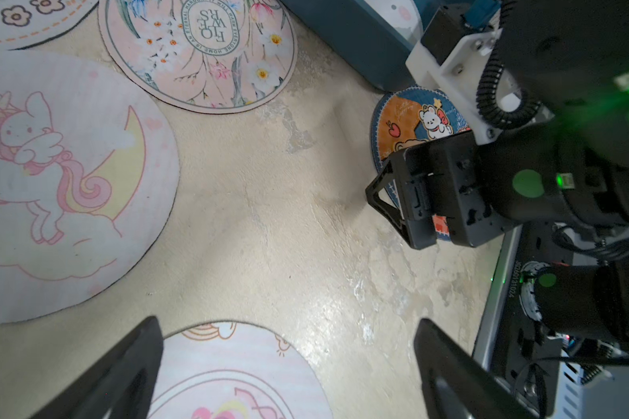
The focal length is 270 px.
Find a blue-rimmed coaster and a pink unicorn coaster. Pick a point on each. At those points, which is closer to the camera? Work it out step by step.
Blue-rimmed coaster: pixel (417, 115), depth ≈ 31.2 cm
Pink unicorn coaster: pixel (51, 150), depth ≈ 18.3 cm
Depths: 18.3 < 31.2
Closer: pink unicorn coaster
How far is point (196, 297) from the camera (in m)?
0.189
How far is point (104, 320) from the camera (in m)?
0.168
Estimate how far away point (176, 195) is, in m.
0.203
